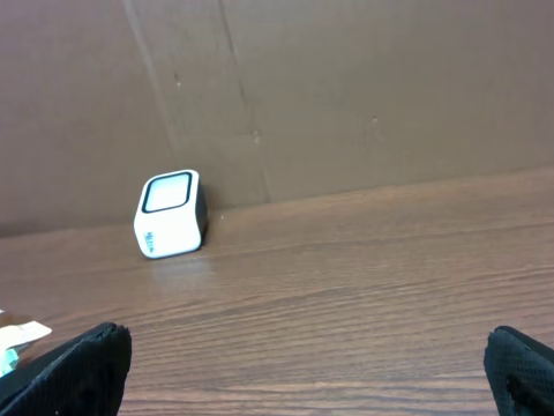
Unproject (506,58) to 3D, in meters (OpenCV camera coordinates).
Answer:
(0.326, -0.213, 0.501)

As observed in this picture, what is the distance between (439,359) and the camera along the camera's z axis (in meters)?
0.29

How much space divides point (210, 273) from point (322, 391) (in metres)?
0.24

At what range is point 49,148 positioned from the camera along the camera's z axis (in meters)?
0.70

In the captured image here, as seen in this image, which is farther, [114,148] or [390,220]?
[114,148]

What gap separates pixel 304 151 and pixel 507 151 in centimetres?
32.2

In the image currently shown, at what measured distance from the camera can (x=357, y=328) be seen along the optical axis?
345mm

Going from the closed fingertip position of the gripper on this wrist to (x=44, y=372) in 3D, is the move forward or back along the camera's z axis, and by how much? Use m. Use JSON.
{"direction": "back", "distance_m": 0.024}

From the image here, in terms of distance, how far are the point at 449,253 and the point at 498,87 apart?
0.28 metres

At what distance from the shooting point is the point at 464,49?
0.51 metres

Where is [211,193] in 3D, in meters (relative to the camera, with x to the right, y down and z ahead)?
(-0.114, -0.026, 0.680)

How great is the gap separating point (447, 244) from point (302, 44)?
34.6 centimetres

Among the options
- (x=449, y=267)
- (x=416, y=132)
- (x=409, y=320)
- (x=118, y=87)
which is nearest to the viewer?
(x=409, y=320)

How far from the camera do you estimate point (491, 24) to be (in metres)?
0.49

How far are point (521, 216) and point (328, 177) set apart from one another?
0.960 ft

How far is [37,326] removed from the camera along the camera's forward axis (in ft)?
1.53

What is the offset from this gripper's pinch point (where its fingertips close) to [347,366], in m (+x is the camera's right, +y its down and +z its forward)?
(0.052, 0.099, 0.216)

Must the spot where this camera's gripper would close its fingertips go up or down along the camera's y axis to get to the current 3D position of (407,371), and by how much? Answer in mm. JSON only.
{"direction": "down", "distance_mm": 96}

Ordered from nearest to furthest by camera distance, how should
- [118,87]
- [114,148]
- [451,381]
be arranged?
[451,381] < [118,87] < [114,148]

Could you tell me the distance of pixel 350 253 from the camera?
0.46 metres

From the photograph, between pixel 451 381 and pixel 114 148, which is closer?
pixel 451 381

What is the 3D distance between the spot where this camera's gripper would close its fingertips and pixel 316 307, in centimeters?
30.1

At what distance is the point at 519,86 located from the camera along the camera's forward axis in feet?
1.68

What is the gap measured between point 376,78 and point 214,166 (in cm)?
30.5

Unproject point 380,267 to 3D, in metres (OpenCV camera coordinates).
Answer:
(0.119, 0.068, 0.421)

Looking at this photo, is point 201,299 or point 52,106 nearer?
point 201,299

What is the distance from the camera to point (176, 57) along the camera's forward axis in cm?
58.5
